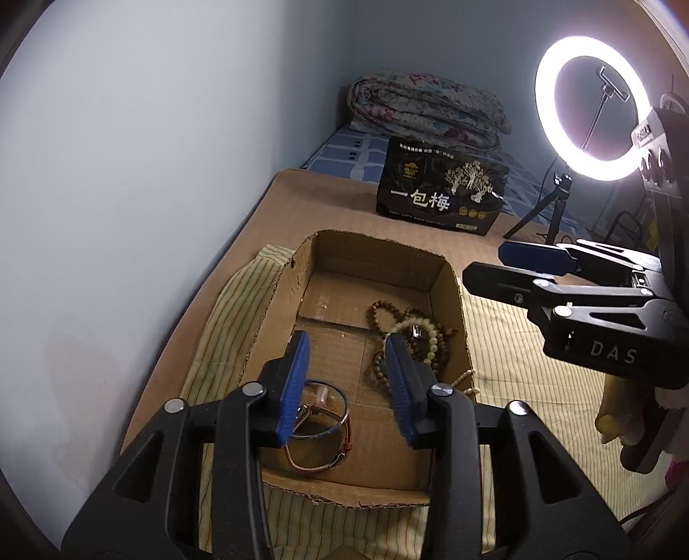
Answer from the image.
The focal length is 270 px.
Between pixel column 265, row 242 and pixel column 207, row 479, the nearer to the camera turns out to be pixel column 207, row 479.
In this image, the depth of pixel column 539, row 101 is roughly 26.4cm.
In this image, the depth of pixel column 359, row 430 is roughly 20.0cm.
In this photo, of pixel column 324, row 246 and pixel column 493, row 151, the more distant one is pixel column 493, row 151.
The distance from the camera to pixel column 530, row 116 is 112.4cm.
